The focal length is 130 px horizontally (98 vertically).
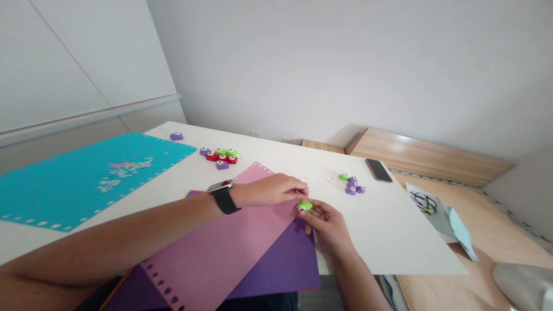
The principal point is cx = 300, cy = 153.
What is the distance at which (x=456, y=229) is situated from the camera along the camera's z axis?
2.198 ft

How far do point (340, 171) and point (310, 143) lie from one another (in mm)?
666

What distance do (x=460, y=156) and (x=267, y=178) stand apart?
182.6 cm

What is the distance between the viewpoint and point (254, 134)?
1202 mm

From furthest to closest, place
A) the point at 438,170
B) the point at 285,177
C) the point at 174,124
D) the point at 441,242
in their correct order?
1. the point at 438,170
2. the point at 174,124
3. the point at 441,242
4. the point at 285,177

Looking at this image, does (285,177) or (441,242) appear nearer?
(285,177)

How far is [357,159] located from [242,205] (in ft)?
1.95

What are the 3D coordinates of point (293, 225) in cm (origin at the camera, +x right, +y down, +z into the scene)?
(-1.6, 22.8, 31.9)

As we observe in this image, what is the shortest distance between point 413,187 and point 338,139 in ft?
2.36

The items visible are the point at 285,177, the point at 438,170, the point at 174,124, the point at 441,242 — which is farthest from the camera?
the point at 438,170

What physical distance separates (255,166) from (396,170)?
1397 mm

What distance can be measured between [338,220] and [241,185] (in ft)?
0.72

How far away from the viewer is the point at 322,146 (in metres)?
1.20

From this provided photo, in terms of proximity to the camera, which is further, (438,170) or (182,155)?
(438,170)

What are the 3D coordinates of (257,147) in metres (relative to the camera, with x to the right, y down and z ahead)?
(-0.169, -0.031, 0.534)

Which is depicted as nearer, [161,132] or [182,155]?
[182,155]

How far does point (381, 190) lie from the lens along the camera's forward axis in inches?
20.14

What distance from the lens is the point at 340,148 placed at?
1.27 meters

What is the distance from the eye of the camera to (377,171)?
2.022ft

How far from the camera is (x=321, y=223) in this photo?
26.7 cm

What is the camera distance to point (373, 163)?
66.0cm

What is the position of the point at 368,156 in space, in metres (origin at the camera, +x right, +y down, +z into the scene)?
(0.593, 0.030, 1.153)

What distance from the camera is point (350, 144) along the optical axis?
1.20 metres
